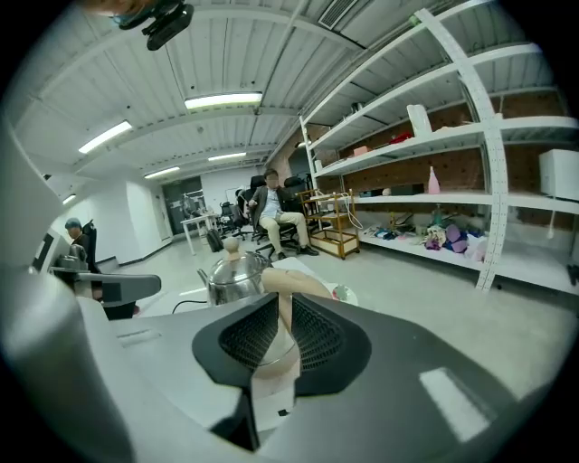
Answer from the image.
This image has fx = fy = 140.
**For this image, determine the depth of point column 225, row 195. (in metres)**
4.8

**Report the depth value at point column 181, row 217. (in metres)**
4.5

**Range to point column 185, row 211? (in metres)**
2.5

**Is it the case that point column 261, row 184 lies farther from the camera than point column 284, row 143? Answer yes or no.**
no

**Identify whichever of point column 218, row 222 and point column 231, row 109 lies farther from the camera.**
point column 218, row 222

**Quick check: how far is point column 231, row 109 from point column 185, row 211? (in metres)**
2.3

